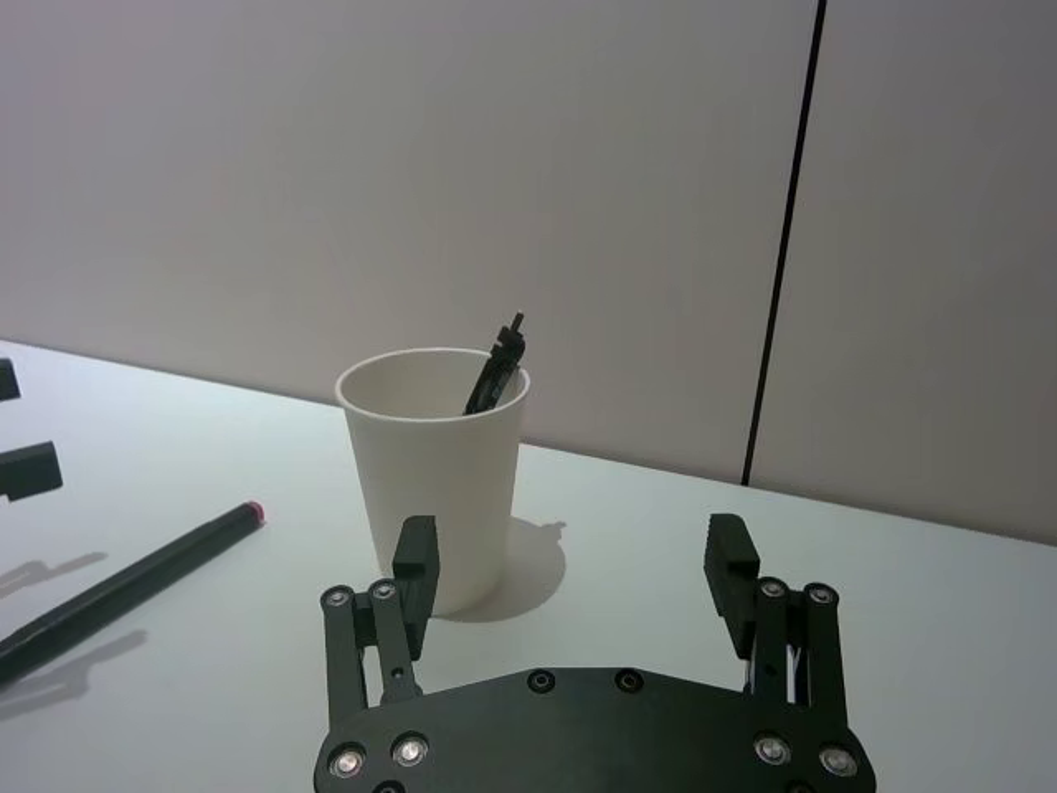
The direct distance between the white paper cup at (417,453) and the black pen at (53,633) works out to 19 cm.
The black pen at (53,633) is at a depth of 29 cm.
